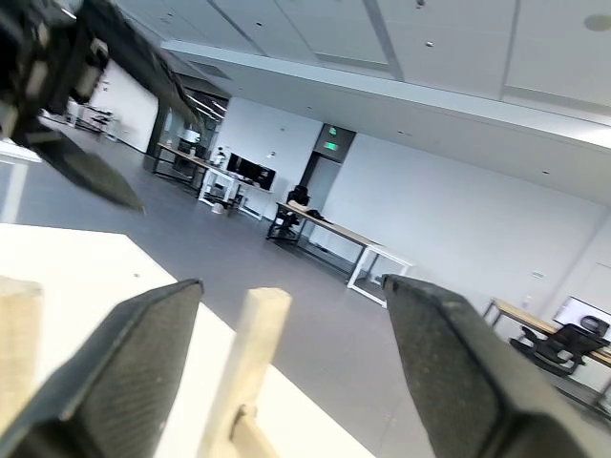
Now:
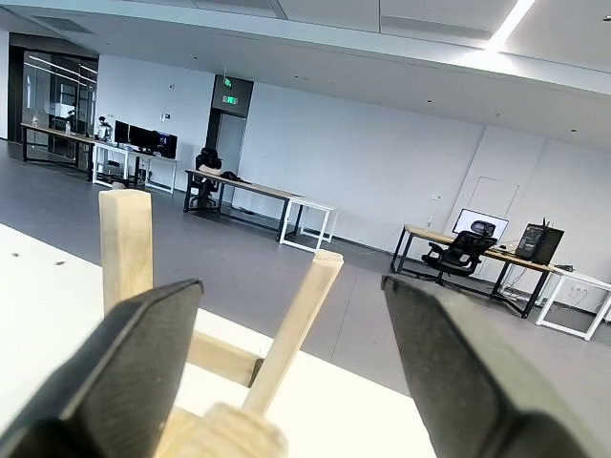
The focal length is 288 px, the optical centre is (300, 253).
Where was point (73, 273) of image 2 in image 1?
hidden
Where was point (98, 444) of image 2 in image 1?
on the gripper
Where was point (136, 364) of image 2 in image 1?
on the gripper
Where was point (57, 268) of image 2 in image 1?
hidden
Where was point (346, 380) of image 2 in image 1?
out of view
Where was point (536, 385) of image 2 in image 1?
on the gripper
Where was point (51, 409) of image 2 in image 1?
on the gripper
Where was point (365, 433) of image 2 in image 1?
out of view
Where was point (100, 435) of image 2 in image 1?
on the gripper
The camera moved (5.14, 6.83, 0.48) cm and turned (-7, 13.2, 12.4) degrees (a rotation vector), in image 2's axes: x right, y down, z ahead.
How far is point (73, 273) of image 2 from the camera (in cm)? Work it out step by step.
Same point in image 1: hidden, so can't triangulate
Depth by eye ≈ 49.7 cm
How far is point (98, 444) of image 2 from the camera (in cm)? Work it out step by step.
Same point in image 1: it moves with the camera, so can't triangulate
Depth by eye ≈ 5.3 cm
